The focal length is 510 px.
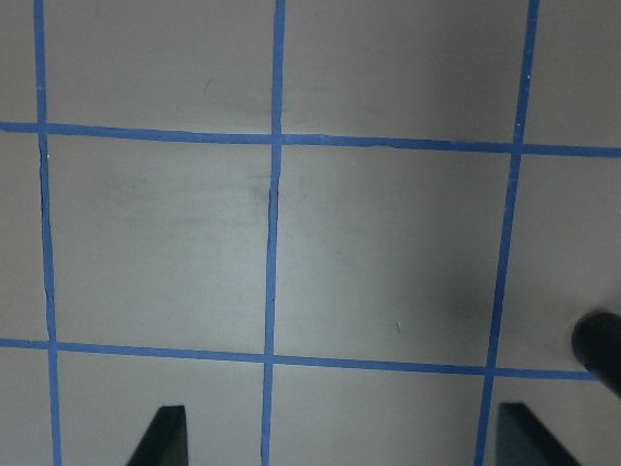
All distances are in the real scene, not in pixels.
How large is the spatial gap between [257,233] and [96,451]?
0.321 metres

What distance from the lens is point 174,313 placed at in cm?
55.1

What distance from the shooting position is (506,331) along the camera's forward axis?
0.547 meters

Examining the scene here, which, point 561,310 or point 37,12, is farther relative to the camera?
point 561,310

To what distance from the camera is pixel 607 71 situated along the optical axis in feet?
1.629

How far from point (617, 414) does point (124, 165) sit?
0.595 meters

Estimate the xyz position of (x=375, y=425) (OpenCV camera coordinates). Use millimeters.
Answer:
(72, 216, 570)

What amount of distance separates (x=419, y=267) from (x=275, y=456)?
0.271m

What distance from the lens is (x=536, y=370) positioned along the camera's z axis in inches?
21.86

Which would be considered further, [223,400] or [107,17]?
[223,400]

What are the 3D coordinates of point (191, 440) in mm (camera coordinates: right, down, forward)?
(-135, 237, 578)

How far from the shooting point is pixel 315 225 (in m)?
0.531

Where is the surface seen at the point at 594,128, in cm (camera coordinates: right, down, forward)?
(28.0, -10.4, 50.7)

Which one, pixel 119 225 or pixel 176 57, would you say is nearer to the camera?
pixel 176 57

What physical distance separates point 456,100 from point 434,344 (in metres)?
0.256

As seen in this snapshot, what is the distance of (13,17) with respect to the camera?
0.498 m

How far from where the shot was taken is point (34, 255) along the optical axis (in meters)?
0.543

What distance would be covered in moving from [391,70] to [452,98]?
6.6 cm

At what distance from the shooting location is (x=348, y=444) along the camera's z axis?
22.66 inches

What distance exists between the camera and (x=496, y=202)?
522mm

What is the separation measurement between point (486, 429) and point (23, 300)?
53.0 centimetres
